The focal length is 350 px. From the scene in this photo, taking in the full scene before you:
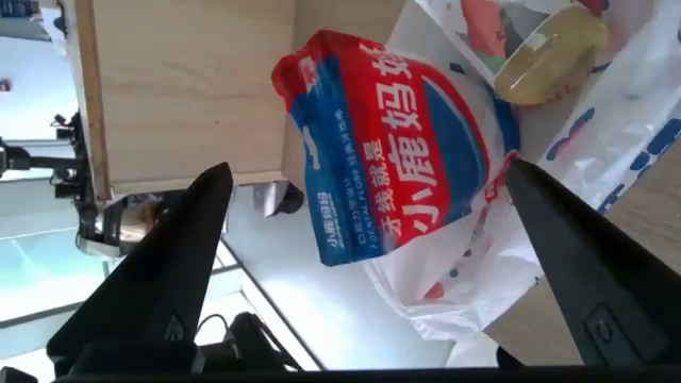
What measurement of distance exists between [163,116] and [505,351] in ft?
1.50

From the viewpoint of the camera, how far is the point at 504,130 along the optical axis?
0.25 m

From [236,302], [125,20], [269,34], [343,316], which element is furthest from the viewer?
[236,302]

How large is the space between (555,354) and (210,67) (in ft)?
1.56

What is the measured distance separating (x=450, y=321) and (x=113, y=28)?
44.3 cm

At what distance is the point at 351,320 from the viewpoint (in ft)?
5.50

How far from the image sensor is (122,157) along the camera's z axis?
1.434ft

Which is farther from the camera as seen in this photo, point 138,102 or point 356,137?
point 138,102

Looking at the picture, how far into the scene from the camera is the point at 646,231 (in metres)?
0.20

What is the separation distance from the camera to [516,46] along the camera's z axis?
8.21 inches

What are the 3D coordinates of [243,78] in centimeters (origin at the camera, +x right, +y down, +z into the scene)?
(-13.6, -15.5, 48.3)

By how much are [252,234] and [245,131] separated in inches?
82.14

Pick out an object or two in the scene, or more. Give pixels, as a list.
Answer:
- packet (404,160)

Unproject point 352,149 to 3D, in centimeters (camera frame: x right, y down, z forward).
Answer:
(0.7, -2.4, 20.8)

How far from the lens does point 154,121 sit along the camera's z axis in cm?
44.1

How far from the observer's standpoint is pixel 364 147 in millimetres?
208

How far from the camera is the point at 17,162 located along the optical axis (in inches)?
48.70

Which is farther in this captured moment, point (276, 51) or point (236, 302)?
point (236, 302)
